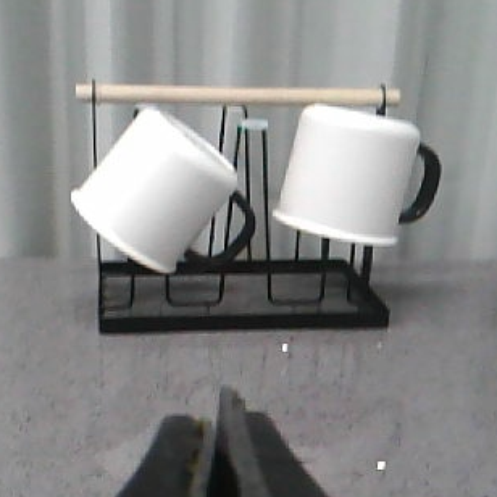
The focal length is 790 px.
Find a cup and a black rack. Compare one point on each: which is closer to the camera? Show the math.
Cup: at (349, 170), depth ~ 54.3 cm
Black rack: at (299, 291), depth ~ 68.1 cm
Compare the depths: 54.3 < 68.1
Closer: cup
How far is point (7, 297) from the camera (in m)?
0.663
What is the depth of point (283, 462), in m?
0.101
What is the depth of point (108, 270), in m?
0.715
